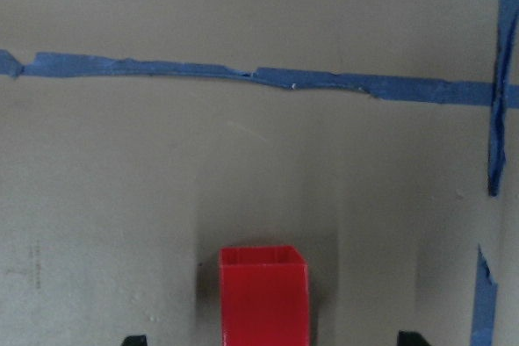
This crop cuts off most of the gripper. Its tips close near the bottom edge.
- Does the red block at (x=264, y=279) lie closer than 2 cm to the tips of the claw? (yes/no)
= No
